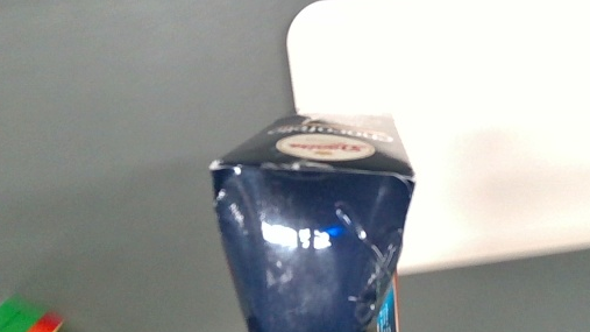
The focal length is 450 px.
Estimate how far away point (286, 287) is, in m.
0.085
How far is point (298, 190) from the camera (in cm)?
8.3
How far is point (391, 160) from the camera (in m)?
0.104
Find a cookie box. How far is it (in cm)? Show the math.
Pixel: (317, 265)
Edge pixels: (236, 293), (401, 245)
Size in pixels = sqrt((401 - 236)^2 + (293 - 245)^2) = 172 px
Actual size: about 3.4 cm
Distance = focal length * actual size / size in pixels = 450 * 3.4 / 172 = 8.9 cm
